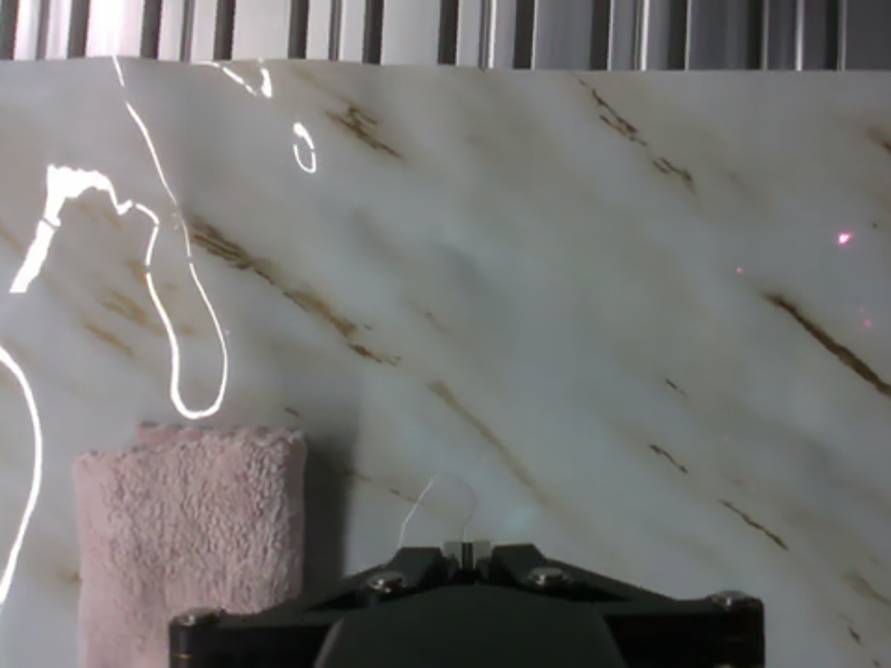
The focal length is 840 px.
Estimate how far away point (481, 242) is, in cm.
42.6
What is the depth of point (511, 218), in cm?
42.7
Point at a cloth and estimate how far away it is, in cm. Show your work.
Position in the image: (188, 539)
Edges: (80, 545), (303, 545)
Span in the image = 303 − 80 = 223 px
Real span ≈ 9.7 cm
Depth = focal length × real span ÷ span in the image = 840 × 9.7 ÷ 223 = 36.5 cm
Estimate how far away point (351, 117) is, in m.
0.43
